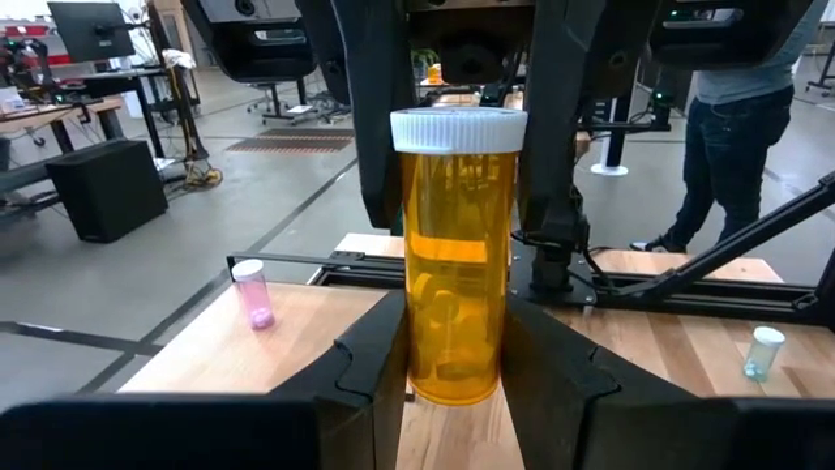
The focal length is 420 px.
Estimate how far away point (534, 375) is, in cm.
7.8
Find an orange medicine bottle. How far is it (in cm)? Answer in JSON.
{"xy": [457, 261], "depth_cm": 8.5}
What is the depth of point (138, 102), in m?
3.622
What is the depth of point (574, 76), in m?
0.092
